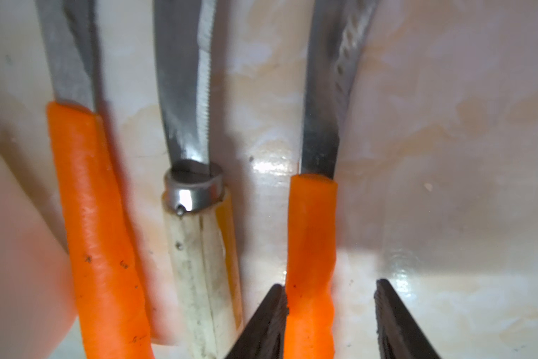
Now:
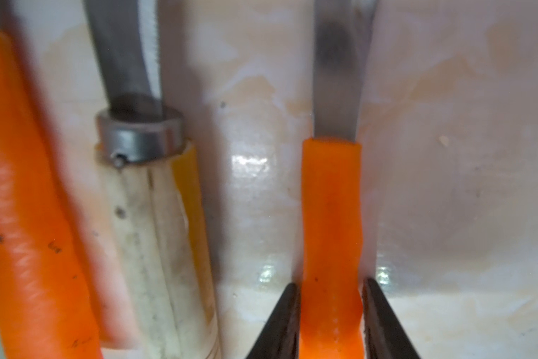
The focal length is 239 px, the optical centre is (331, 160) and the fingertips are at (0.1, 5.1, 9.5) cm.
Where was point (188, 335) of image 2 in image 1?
[222, 337]
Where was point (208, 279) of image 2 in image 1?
[238, 292]
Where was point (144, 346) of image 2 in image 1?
[188, 344]
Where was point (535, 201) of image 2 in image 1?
[512, 234]
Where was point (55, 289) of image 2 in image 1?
[122, 296]
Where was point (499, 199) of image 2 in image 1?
[481, 231]
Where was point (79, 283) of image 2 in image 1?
[139, 291]
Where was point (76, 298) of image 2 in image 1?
[136, 303]
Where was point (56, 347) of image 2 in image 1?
[121, 342]
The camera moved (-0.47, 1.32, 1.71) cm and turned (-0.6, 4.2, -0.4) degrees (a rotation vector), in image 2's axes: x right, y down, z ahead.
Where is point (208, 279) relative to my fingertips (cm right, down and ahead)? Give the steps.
Match in image 1: (238, 292)
Lens distortion: small, but non-square pixels can throw off triangulation
Depth ≈ 8.4 cm
Right of the camera ≈ -4.3 cm
Down from the camera ≈ 3.9 cm
From the fingertips = (right, down, depth) − fingertips = (-4.3, 3.9, 8.4) − (0.1, 5.1, 9.5) = (-4.4, -1.2, -1.1) cm
Would the fingertips close on that exact spot? maybe
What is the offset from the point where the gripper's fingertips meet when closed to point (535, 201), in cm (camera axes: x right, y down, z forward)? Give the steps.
Match in image 1: (512, 234)
Lens distortion: small
Without the rotation = (512, 234) rotated by (0.6, -4.2, 0.4) degrees = (485, 229)
Disparity in x = 485 − 535 = -50 px
Pixels from centre = 485 − 331 = 154 px
Depth = (focal length × move right − pixels from centre × move ahead) / disparity = (239 × (-0.47) − 154 × 1.71) / (-50) = (-112.33 − 263.34) / (-50) = -375.67 / (-50) = 7.5 cm
Right of the camera = (x − centre x) × depth / focal length = (535 − 331) × 7.5 / 239 = 6.4 cm
Down from the camera = (y − centre y) × depth / focal length = (201 − 160) × 7.5 / 239 = 1.3 cm
From the fingertips = (right, down, depth) − fingertips = (6.4, 1.3, 7.5) − (0.1, 5.1, 9.5) = (6.3, -3.8, -2.0) cm
Would the fingertips close on that exact spot? no
